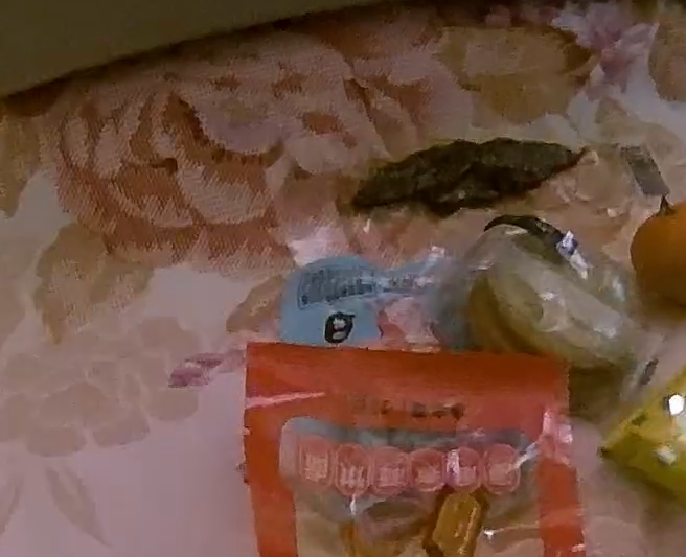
pixel (121,240) distance from lens - 10 in
pixel (309,87) distance from lens - 11 in
pixel (250,63) distance from lens - 10 in
pixel (362,155) distance from lens - 11 in
pixel (265,232) distance from lens - 10 in
pixel (440,189) distance from lens - 10 in
pixel (121,240) ↔ pixel (309,87) distance - 3 in
pixel (358,375) z-depth - 7 in
